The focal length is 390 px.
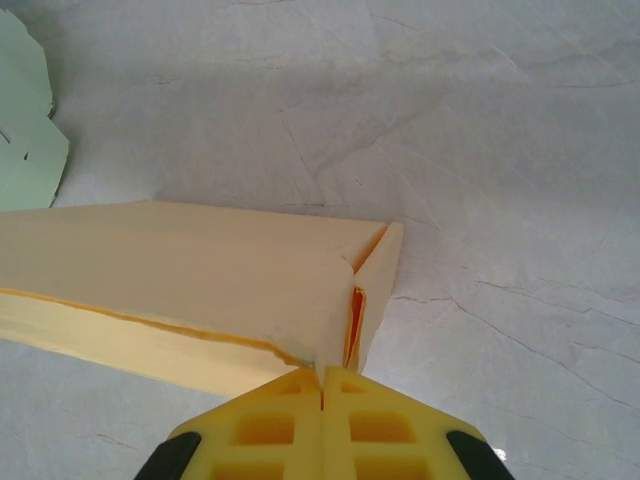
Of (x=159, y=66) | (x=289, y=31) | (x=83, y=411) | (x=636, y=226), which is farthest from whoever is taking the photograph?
(x=83, y=411)

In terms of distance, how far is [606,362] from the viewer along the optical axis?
0.594 ft

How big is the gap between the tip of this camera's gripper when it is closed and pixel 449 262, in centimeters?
12.7

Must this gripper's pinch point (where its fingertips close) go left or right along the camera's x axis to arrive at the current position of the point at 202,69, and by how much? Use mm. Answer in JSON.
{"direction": "left", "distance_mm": 69}

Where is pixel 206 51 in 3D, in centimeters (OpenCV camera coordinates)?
(-6.4, -11.2, 23.1)

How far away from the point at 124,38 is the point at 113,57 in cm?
1.4

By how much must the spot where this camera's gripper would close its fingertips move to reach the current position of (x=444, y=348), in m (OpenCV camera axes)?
(0.065, 0.020, 0.109)

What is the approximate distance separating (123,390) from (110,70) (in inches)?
8.26

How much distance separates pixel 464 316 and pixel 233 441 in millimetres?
160

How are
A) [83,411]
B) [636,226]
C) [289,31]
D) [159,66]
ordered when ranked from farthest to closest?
[83,411]
[159,66]
[289,31]
[636,226]

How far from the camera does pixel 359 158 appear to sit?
20.9 centimetres

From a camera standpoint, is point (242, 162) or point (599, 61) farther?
point (242, 162)

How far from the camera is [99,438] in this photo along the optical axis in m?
0.268

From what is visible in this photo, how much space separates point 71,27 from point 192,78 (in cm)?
10.1

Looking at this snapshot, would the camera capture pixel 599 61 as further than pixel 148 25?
No

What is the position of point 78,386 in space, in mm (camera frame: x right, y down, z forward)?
(-165, 101, 271)

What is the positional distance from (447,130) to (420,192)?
33 millimetres

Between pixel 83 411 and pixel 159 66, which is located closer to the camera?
pixel 159 66

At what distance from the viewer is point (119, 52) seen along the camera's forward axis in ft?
0.814

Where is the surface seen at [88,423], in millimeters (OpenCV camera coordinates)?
(-157, 126, 270)

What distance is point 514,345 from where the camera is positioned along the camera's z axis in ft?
0.629

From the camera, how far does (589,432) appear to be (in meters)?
0.184

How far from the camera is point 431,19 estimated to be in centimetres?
19.5

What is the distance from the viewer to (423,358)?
205 mm

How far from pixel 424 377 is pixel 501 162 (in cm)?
11.5

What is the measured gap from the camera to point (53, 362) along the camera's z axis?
0.906 ft

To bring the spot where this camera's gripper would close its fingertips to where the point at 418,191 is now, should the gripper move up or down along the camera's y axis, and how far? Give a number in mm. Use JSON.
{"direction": "up", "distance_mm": 61}
